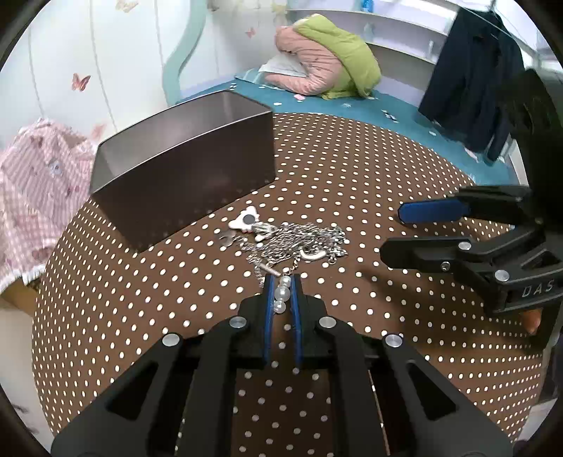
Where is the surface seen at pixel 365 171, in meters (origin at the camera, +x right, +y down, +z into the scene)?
(0.085, -0.056, 0.204)

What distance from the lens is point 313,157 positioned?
21.8 cm

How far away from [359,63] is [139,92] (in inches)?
51.40

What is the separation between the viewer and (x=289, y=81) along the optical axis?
1086 millimetres

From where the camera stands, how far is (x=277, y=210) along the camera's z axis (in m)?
0.172

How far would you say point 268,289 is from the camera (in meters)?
0.102

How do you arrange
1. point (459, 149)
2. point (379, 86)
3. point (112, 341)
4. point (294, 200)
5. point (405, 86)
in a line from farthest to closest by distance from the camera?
point (379, 86) > point (405, 86) > point (459, 149) > point (294, 200) > point (112, 341)

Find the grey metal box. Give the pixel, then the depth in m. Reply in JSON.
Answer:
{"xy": [183, 158], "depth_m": 0.124}

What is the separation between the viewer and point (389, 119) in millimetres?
941

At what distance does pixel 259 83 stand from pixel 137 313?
5.041 feet

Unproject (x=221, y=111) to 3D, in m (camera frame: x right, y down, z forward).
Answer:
(-0.065, -0.123, 0.203)

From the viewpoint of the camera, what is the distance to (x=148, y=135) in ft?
0.555

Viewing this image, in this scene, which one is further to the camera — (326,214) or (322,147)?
(322,147)

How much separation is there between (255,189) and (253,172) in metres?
0.018

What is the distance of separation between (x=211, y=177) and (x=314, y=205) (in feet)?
0.276

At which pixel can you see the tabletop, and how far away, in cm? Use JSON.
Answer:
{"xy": [387, 158], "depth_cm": 22.2}

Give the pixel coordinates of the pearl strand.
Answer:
(282, 294)

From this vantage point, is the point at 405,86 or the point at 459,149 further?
the point at 405,86

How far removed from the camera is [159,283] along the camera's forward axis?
13.2 cm

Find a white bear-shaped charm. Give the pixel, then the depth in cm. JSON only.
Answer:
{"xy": [246, 220], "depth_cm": 15.9}

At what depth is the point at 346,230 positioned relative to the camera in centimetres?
15.9
